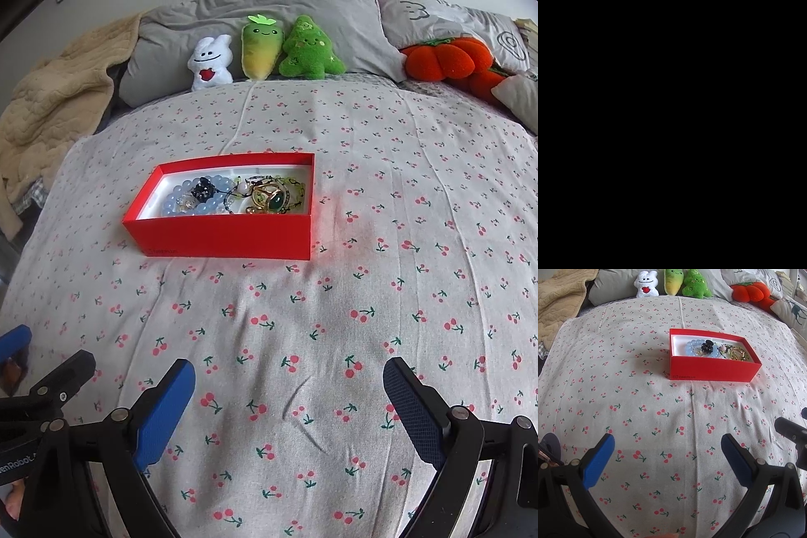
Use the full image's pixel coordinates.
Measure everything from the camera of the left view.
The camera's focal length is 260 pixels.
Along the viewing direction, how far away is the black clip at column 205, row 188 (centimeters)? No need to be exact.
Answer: Roughly 23 cm.
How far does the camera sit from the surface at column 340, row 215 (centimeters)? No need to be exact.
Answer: Roughly 25 cm.
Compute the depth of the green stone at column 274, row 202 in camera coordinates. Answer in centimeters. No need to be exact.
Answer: Roughly 21 cm.
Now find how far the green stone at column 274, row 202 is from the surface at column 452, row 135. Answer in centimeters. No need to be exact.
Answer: Roughly 36 cm.
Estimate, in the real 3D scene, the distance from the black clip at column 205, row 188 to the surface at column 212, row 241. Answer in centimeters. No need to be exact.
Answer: Roughly 5 cm.
